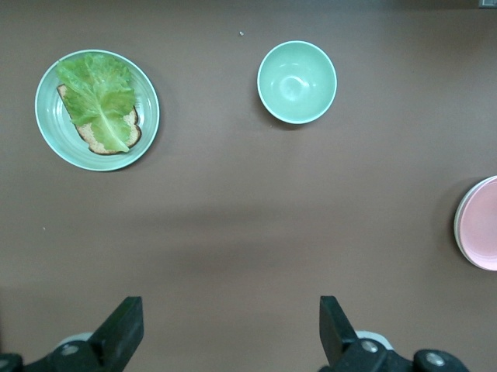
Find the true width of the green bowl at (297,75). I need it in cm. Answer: 13.4 cm
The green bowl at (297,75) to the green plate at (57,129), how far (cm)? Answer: 42.2 cm
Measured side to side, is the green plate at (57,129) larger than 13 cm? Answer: yes
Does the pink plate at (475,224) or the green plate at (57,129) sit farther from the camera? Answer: the pink plate
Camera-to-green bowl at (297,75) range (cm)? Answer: 53.2 cm
